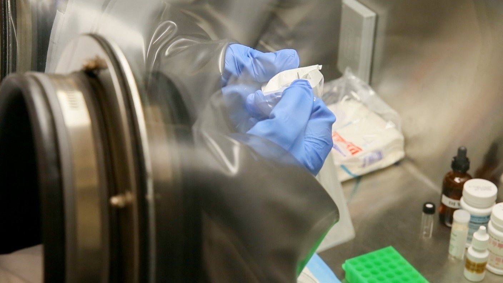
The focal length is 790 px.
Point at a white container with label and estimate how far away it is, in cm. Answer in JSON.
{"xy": [478, 203], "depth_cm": 96.6}
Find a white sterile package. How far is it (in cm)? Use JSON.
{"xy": [362, 128], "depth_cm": 110.8}
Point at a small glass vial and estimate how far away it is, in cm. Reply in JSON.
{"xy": [458, 234], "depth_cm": 96.5}
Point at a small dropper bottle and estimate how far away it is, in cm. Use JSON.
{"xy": [477, 256], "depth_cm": 93.2}
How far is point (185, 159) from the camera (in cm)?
63.5
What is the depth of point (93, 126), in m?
0.635
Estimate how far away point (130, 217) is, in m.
0.624
